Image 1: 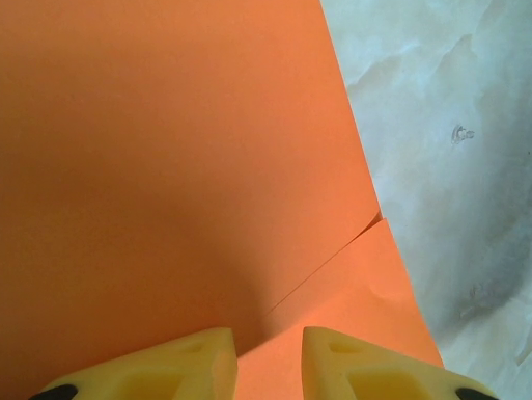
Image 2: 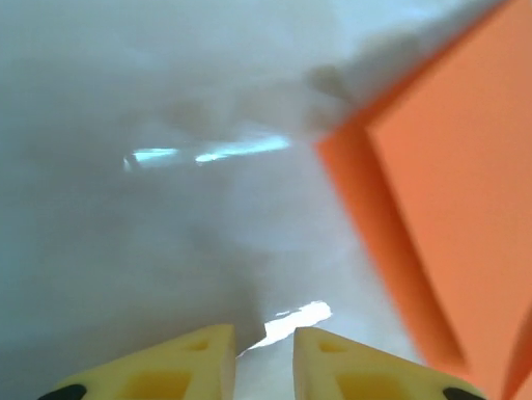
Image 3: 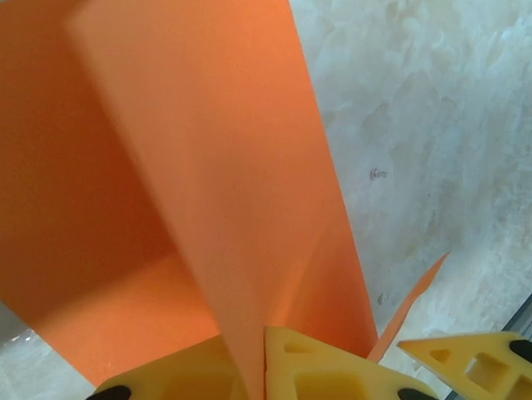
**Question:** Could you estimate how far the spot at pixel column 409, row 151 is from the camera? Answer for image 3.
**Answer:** 19.8 cm

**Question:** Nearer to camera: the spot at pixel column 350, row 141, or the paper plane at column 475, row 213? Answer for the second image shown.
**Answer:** the spot at pixel column 350, row 141

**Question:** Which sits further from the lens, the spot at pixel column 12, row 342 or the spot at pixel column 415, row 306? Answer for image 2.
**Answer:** the spot at pixel column 415, row 306

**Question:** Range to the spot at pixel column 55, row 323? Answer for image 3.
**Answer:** 9.7 cm

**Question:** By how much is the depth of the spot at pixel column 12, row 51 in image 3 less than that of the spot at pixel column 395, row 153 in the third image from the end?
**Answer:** 3.7 cm

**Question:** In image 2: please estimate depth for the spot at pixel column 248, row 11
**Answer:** 9.0 cm

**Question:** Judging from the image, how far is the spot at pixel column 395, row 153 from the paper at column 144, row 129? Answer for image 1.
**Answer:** 7.3 cm

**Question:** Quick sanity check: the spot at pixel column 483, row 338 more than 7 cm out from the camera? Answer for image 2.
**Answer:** yes

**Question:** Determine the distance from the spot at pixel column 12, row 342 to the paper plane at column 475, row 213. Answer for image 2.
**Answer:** 12.9 cm

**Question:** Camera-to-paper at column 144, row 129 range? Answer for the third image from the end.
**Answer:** 7.0 cm

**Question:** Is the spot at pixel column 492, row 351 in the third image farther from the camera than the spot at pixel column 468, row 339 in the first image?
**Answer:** no

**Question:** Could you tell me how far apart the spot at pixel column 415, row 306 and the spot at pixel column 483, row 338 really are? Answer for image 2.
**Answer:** 3.3 cm

